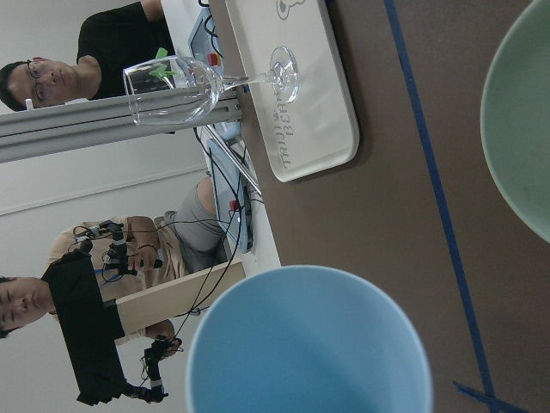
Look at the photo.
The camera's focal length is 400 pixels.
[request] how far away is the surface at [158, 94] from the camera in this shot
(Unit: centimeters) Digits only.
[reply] 45.6
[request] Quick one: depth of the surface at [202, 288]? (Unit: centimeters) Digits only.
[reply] 124.5
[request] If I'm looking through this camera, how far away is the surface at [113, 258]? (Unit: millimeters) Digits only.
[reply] 1278
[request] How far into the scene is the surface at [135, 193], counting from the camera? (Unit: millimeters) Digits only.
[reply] 2467
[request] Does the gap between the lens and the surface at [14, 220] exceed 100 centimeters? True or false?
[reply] true
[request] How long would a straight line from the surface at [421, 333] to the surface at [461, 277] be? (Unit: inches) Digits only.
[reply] 3.8
